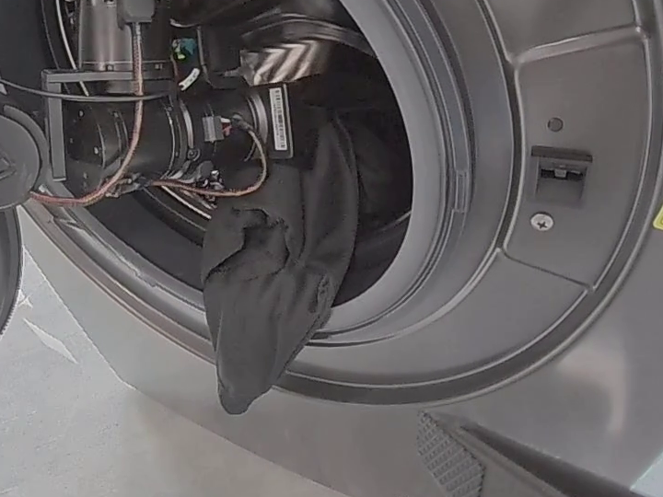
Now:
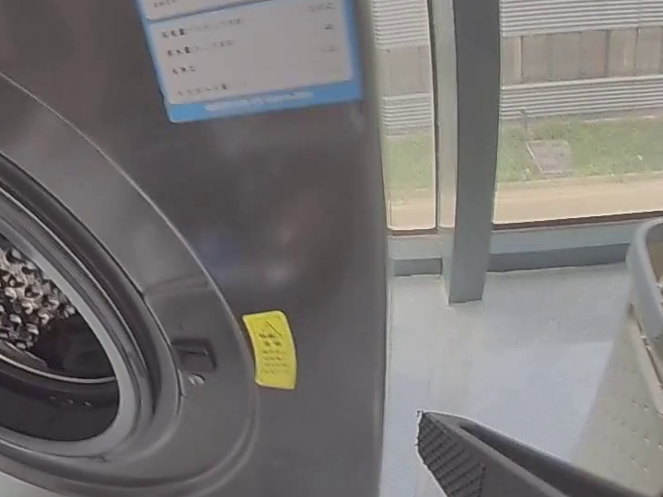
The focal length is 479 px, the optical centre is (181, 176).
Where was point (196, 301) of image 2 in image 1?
[604, 76]
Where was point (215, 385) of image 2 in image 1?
[568, 231]
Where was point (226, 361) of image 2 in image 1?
[604, 189]
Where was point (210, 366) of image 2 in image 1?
[572, 199]
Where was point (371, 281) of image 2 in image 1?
out of view
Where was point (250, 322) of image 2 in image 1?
out of view
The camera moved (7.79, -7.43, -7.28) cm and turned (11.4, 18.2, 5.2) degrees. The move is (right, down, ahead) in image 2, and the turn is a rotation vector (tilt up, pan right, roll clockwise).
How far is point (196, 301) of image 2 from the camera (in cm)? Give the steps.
Same point in image 1: (604, 76)
Lens distortion: too large to triangulate
Depth ≈ 22.3 cm
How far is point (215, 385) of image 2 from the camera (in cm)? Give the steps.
Same point in image 1: (568, 231)
Lens distortion: too large to triangulate
Depth ≈ 25.6 cm
